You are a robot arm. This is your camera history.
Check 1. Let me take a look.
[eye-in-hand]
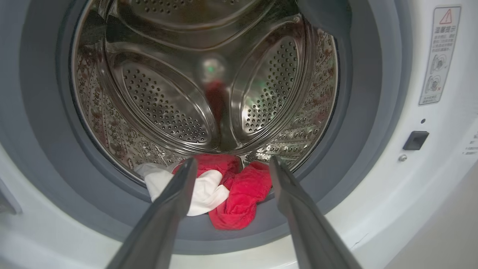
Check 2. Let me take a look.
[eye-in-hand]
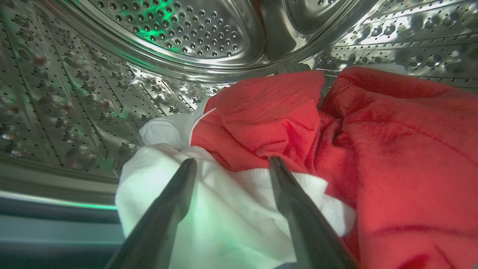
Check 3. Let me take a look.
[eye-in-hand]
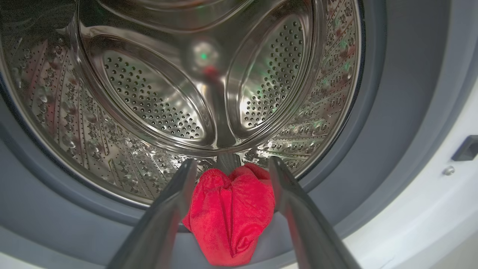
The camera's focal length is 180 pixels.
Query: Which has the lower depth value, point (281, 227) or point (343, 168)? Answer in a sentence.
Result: In the depth comparison of point (281, 227) and point (343, 168), the closer one is point (343, 168).
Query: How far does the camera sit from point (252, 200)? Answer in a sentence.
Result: Along the camera's viewing axis, point (252, 200) is 0.209 metres out.
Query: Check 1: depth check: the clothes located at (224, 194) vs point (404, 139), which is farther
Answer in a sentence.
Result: Between the clothes located at (224, 194) and point (404, 139), the one lying at greater depth is the clothes located at (224, 194).
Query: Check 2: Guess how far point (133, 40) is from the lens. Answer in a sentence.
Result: From where the picture was taken, point (133, 40) is about 0.295 metres away.
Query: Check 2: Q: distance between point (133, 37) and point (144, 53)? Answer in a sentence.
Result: The segment joining point (133, 37) and point (144, 53) has a length of 0.029 metres.
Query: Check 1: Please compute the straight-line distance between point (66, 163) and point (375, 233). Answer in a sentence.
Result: In the real scene, point (66, 163) and point (375, 233) are separated by 0.359 metres, point to point.
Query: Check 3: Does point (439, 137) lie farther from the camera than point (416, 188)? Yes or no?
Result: no
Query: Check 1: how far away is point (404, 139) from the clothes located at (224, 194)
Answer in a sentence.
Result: The direct distance between the clothes located at (224, 194) and point (404, 139) works out to 0.216 metres.
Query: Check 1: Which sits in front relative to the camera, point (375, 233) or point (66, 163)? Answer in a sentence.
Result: Of point (66, 163) and point (375, 233), the one nearer the lens is point (66, 163).
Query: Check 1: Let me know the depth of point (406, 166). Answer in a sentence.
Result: Point (406, 166) lies at roughly 0.196 metres from the camera.
